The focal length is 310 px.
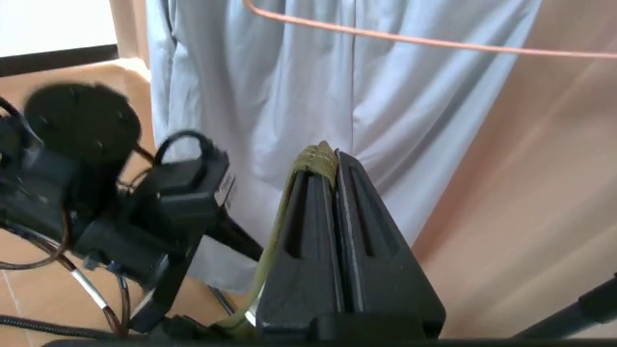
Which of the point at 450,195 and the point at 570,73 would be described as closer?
the point at 570,73

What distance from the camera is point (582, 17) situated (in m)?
0.42

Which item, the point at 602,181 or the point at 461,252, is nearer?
the point at 602,181

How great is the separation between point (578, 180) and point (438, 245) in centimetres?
30.7

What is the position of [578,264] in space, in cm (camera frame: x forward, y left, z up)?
(54.5, -48.0, -16.0)

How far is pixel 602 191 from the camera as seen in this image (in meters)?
0.48

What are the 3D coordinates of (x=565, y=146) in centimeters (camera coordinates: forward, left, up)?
(49.1, -41.0, 4.4)

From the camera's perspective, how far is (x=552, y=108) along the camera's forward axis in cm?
48.0

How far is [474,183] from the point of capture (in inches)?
24.10

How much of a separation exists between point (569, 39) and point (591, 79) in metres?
0.07

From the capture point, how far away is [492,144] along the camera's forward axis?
0.56 meters

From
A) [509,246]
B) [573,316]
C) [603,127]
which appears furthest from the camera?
[509,246]

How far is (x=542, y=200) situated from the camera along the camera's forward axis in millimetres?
548

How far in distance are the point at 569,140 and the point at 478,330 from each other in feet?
1.71

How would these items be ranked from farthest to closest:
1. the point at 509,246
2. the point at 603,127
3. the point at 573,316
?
the point at 509,246 → the point at 603,127 → the point at 573,316

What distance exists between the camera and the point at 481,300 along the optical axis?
722 millimetres

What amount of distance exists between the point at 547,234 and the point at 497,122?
228 millimetres

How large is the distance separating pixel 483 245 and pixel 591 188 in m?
0.23

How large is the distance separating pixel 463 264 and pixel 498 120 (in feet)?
1.14

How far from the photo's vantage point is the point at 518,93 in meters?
0.50

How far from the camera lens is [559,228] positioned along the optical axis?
0.55 meters

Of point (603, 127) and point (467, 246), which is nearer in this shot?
point (603, 127)

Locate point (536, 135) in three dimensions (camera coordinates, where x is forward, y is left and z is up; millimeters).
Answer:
(509, -377, 63)
